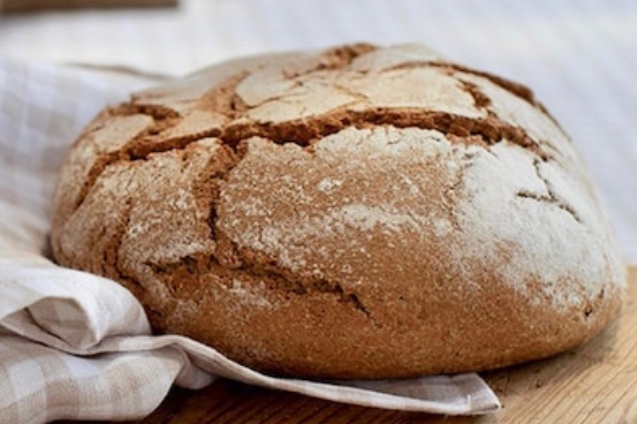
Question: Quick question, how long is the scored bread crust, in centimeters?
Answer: 20.0 centimetres

